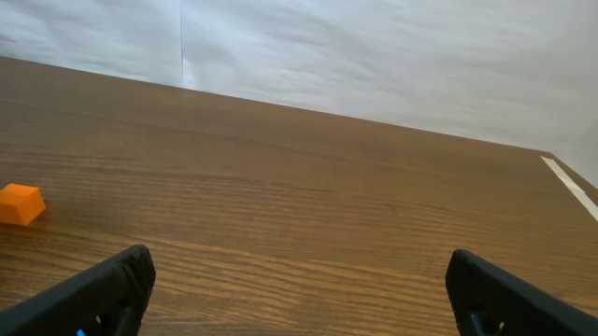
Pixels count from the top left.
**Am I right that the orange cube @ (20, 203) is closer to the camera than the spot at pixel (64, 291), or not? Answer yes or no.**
no

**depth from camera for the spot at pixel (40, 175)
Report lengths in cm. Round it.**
34 cm

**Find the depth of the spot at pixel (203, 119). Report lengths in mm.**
513 mm

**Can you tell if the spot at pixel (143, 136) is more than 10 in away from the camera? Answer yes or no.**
yes

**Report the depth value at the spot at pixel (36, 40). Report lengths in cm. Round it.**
57 cm

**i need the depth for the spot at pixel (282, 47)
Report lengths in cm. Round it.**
55 cm

